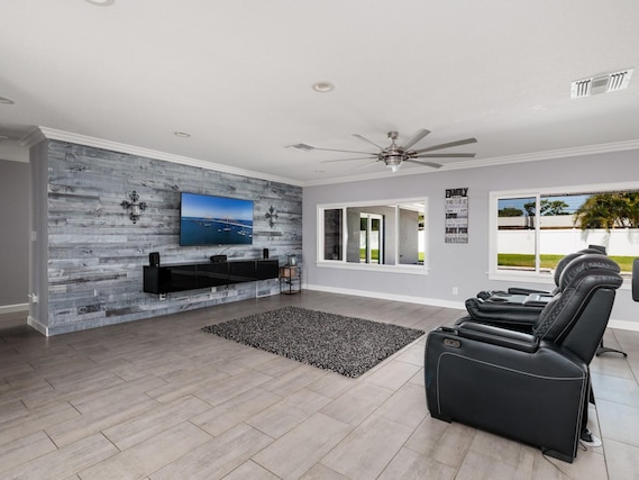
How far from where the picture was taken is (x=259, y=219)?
7063 millimetres

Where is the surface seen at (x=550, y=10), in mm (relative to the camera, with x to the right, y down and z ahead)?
(1355, -1343, 1973)

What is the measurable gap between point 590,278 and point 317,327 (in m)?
3.30

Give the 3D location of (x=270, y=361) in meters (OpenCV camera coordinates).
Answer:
(-0.51, 1.25, 3.46)

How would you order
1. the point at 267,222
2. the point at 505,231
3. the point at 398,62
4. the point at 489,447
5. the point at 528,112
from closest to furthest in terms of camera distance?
the point at 489,447 < the point at 398,62 < the point at 528,112 < the point at 505,231 < the point at 267,222

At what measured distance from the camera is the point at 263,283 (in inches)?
285

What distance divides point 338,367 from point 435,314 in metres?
2.80

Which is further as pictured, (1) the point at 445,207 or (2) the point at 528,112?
(1) the point at 445,207

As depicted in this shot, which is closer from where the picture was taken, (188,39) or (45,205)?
(188,39)

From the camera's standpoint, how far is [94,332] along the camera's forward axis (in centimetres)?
449

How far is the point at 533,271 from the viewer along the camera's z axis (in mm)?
5379

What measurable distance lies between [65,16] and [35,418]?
8.84 feet

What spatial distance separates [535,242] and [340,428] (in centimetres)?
471

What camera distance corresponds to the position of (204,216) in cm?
590

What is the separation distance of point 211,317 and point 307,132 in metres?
3.19

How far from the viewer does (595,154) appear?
4.85 metres

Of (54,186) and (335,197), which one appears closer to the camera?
(54,186)

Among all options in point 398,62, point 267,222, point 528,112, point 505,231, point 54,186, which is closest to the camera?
point 398,62

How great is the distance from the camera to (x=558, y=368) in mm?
1922

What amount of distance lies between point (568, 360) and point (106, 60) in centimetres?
371

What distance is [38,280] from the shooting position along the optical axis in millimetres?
4568

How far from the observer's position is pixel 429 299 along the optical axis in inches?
245

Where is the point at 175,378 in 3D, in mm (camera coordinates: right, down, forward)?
(-1313, 1260, 3049)
